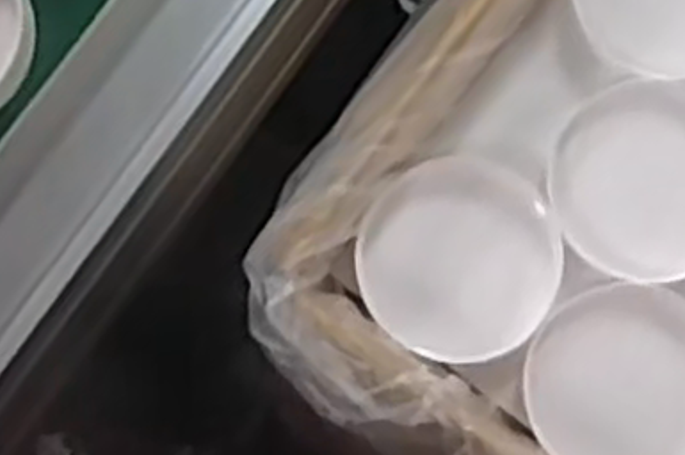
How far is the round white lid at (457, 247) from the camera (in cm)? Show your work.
Opposite edges: (457, 154), (457, 367)
True span ≈ 8.2 cm
Span in the image = 367 - 154 = 213 px
Focal length ≈ 1250 px
Distance = focal length * true span / span in the image = 1250 * 8.2 / 213 = 48.1 cm
